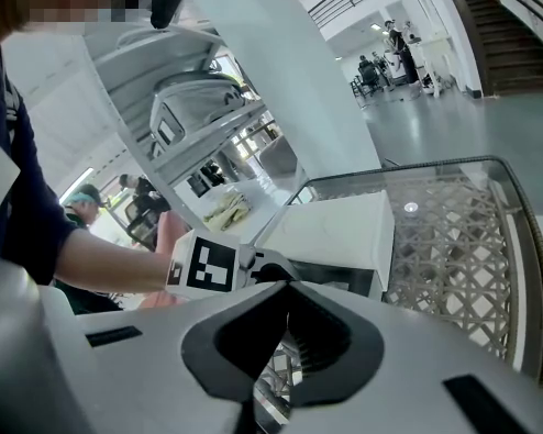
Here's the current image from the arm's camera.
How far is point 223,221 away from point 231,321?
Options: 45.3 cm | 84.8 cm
84.8 cm
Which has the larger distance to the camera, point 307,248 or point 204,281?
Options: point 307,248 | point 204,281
point 307,248
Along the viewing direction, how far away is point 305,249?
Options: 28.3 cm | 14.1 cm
28.3 cm
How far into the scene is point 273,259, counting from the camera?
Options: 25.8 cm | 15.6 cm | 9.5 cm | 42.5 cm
25.8 cm
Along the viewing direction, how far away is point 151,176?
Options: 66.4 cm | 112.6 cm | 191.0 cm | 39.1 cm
39.1 cm
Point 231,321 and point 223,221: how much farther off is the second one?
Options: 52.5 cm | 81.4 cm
81.4 cm
